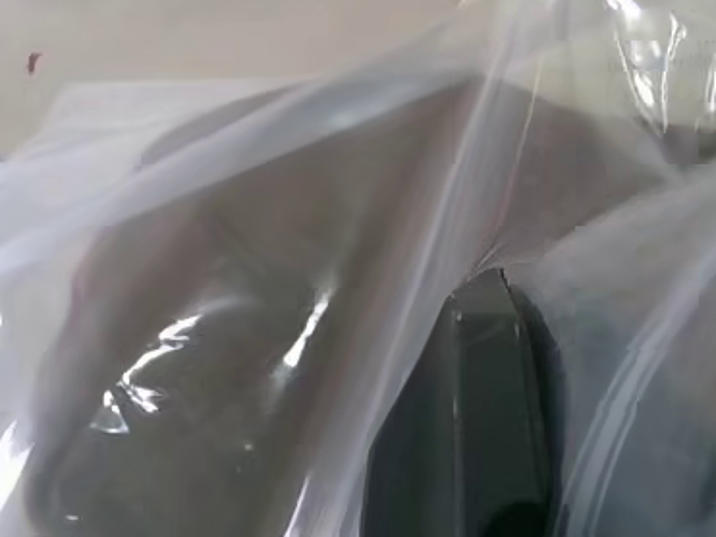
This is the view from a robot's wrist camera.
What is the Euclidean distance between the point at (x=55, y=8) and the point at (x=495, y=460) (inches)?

around 13.2 inches

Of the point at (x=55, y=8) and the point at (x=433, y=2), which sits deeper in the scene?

the point at (x=55, y=8)

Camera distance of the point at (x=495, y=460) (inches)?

around 2.4 inches

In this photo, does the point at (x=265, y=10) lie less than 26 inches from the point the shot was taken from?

yes

